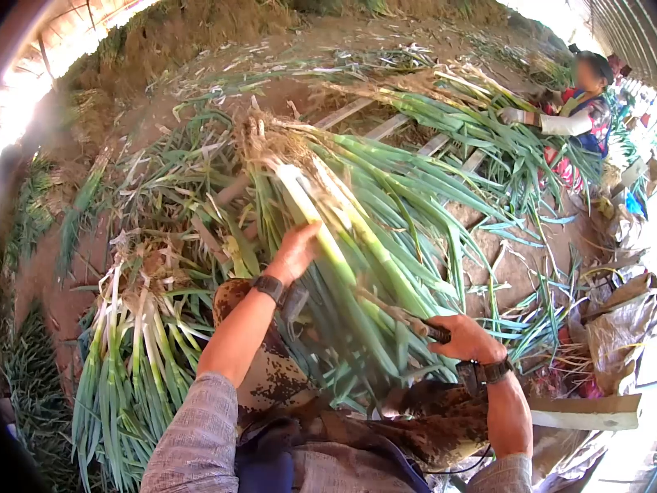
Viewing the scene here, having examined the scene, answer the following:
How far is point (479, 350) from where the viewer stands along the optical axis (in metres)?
0.340

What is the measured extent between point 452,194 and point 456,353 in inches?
20.64

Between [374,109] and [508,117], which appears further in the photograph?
[374,109]

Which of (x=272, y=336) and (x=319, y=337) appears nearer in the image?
(x=272, y=336)

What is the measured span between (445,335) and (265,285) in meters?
0.333

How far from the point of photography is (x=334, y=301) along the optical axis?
57.4 cm

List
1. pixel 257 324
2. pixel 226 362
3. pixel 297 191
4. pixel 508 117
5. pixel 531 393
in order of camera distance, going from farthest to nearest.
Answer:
pixel 508 117 → pixel 531 393 → pixel 297 191 → pixel 257 324 → pixel 226 362

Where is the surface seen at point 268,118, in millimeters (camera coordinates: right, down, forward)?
(-223, -461, 814)

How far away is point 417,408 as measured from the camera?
0.532 metres

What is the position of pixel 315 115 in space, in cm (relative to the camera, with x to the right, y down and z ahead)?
(-8.9, -75.4, 132.4)

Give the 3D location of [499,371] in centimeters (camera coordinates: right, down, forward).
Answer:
(27.3, 20.4, 30.3)

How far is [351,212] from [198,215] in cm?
47.5

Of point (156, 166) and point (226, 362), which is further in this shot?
point (156, 166)

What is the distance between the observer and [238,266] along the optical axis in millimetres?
633

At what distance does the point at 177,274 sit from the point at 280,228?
49.7 cm

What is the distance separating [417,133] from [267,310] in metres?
1.287

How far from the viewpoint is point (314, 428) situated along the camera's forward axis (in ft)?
1.253

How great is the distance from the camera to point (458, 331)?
1.245 ft

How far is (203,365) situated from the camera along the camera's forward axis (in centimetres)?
32.2

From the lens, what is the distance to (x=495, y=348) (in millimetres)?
331

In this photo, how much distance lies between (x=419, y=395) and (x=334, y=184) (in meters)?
0.608

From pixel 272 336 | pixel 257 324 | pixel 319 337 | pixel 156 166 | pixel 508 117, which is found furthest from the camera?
pixel 156 166

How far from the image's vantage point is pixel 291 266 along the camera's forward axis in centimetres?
48.0
